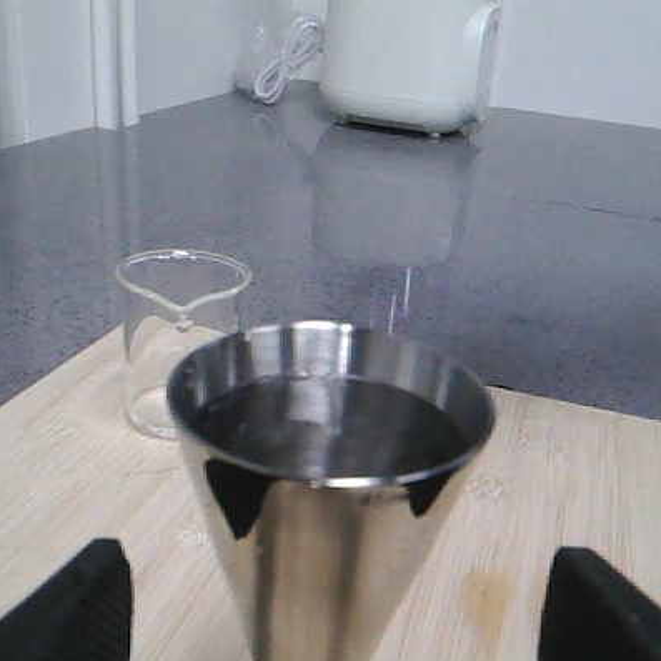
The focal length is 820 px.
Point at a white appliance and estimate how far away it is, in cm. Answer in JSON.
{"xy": [407, 62], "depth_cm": 97.7}
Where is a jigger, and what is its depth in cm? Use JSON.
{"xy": [330, 437], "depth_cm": 13.6}
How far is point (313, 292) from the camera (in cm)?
52.1
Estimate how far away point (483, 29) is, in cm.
97.4
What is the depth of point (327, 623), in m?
0.121
